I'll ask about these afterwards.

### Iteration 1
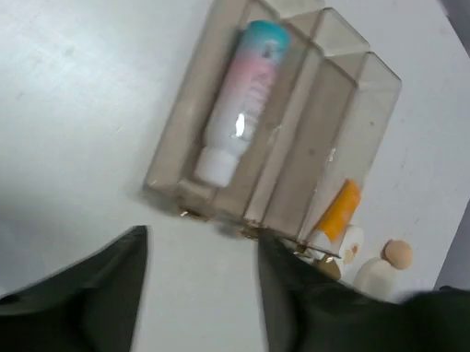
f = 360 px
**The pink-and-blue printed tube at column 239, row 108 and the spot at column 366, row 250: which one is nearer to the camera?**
The pink-and-blue printed tube at column 239, row 108.

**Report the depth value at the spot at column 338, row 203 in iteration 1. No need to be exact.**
0.50 meters.


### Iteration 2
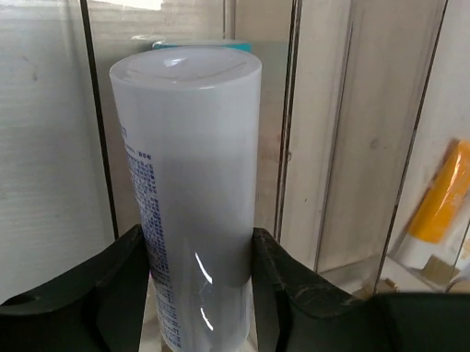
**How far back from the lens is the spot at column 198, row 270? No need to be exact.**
0.12 meters.

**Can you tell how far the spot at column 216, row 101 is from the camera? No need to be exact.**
0.09 meters.

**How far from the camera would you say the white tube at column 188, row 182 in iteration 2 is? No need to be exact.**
0.10 meters.

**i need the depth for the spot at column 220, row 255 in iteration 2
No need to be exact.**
0.12 meters.

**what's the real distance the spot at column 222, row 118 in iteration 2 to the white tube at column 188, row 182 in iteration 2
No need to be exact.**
0.02 meters.

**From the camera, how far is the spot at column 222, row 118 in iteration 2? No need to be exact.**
0.10 meters.

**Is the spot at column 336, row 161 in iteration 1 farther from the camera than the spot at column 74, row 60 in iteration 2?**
Yes.

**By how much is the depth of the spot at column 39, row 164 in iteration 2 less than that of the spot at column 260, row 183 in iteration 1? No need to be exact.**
0.25 meters.

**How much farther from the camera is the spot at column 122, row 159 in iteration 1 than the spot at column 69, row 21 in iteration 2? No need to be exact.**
0.16 meters.

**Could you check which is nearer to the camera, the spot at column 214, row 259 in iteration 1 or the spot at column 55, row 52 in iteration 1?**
The spot at column 55, row 52 in iteration 1.

